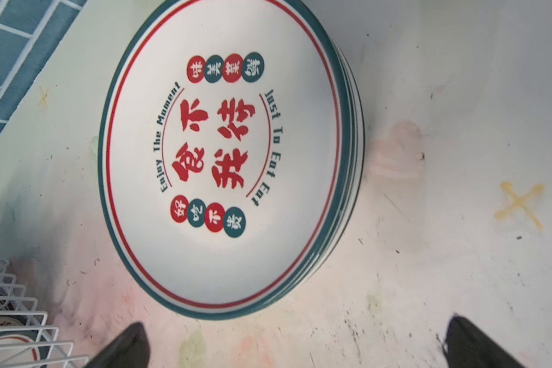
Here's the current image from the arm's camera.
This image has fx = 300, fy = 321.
Prompt: Which image direction, left or right, takes a centred tool away from the yellow cross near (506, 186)?
Response: left

Prompt: If one arm comes in from the left edge of the photo and another from the right, which arm is nearer to the yellow cross, left or right?
Response: right

